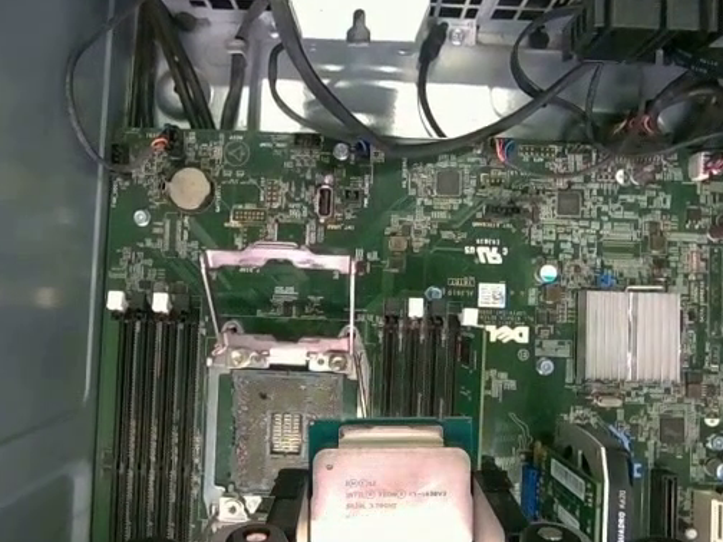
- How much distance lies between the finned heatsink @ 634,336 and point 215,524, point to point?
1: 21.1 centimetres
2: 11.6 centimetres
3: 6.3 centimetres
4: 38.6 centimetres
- 1: 21.1 centimetres
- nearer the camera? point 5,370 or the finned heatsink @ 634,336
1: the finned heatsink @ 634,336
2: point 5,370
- 2: point 5,370
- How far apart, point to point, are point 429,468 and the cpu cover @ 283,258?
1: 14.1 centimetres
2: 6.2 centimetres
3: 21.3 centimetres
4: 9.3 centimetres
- 1: 14.1 centimetres
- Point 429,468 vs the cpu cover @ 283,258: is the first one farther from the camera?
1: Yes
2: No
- 2: No
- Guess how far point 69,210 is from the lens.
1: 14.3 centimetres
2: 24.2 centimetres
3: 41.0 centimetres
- 2: 24.2 centimetres
